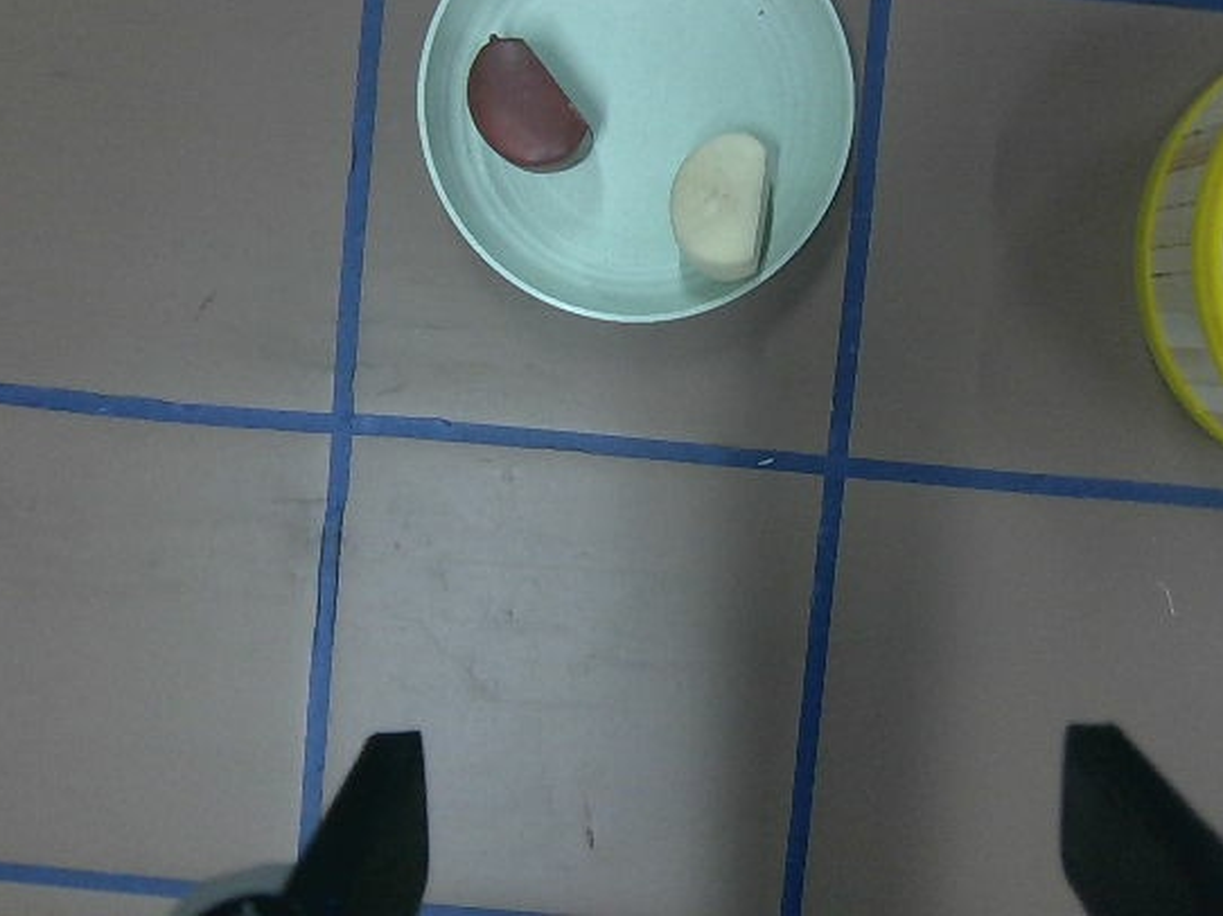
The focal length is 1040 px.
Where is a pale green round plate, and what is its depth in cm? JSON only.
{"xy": [678, 19], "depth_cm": 49.0}
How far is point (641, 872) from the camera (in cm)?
50.1
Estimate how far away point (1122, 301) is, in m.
0.496
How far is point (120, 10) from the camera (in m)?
0.489
